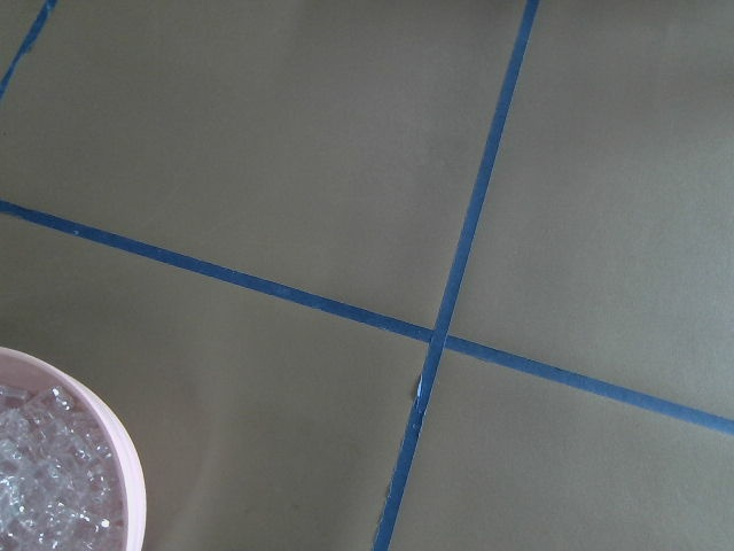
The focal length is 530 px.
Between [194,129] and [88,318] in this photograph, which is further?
[194,129]

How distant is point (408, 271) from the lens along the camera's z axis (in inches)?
15.86

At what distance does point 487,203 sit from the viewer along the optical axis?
0.42m

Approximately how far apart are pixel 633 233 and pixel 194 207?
0.34 m

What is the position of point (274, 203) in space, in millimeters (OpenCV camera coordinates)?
(-74, -55, 416)

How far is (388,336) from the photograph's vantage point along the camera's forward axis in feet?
1.28

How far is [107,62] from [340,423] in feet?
1.16

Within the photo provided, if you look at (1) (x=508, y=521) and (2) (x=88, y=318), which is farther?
(2) (x=88, y=318)

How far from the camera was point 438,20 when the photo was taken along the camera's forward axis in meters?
0.46

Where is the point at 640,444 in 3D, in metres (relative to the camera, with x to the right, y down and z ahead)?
(0.192, 0.121, 0.373)

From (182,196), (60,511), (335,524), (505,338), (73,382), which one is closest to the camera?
(73,382)

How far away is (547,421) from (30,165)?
0.44 m

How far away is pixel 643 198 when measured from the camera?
41.7 cm

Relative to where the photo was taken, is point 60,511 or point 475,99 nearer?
point 60,511

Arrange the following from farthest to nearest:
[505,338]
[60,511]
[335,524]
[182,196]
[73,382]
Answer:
1. [182,196]
2. [505,338]
3. [335,524]
4. [60,511]
5. [73,382]

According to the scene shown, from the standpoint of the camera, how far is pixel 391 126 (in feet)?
1.42

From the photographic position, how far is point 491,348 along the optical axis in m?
0.39

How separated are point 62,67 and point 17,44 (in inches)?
1.90

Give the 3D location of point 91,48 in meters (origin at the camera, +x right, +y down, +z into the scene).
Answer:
(-0.236, -0.192, 0.450)

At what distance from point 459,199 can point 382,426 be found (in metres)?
0.18

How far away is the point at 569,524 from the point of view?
1.183ft

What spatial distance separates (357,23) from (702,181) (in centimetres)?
31.2

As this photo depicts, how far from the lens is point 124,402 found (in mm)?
379
